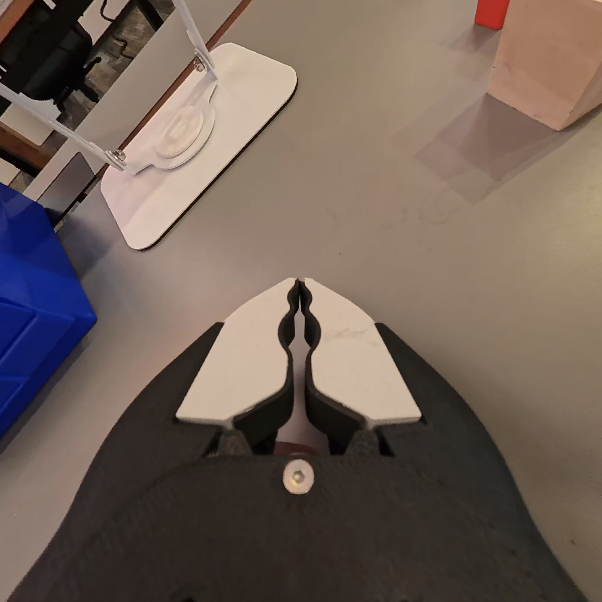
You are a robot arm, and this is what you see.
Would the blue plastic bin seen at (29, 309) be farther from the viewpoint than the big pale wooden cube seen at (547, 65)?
yep
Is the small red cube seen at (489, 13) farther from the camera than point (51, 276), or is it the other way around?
It's point (51, 276).
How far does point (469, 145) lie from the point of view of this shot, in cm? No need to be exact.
Its depth is about 15 centimetres.
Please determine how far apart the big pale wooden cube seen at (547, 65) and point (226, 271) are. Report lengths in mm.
It's about 211 millimetres.
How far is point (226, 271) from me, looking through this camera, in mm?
Somewhere near 196 millimetres.
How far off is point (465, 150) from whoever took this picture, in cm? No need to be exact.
Around 15 centimetres.
